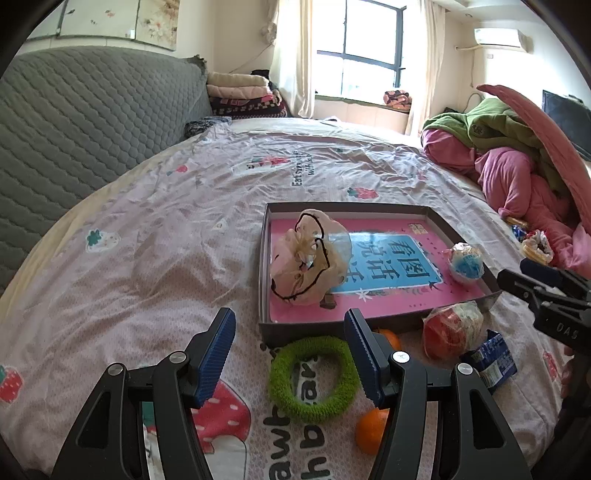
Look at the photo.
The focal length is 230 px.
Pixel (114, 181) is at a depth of 55.9 cm.
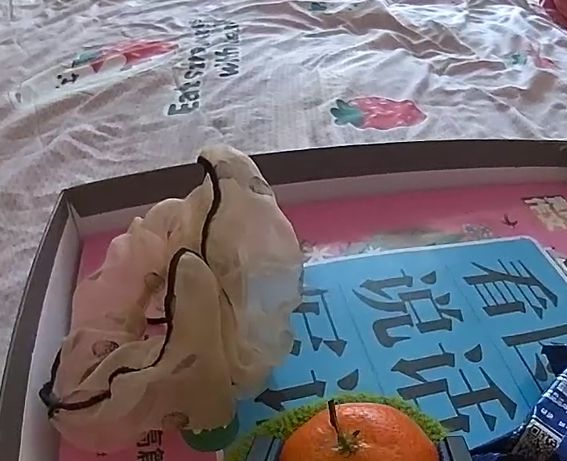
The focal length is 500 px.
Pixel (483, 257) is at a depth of 22.3 cm.
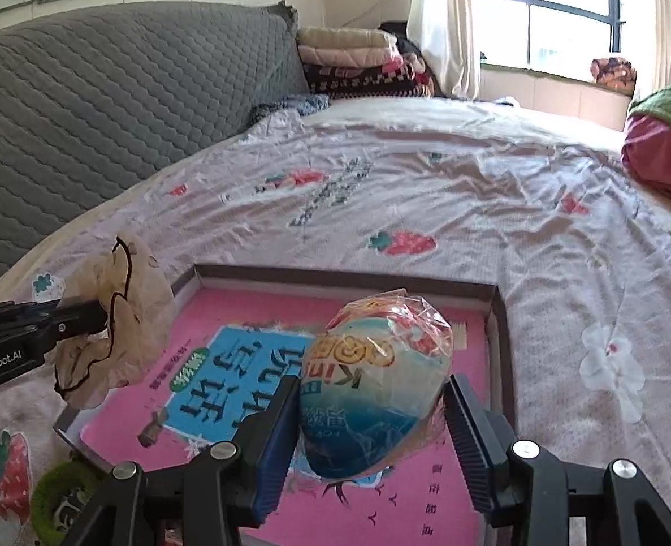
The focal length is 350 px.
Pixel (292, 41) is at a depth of 149.5 cm.
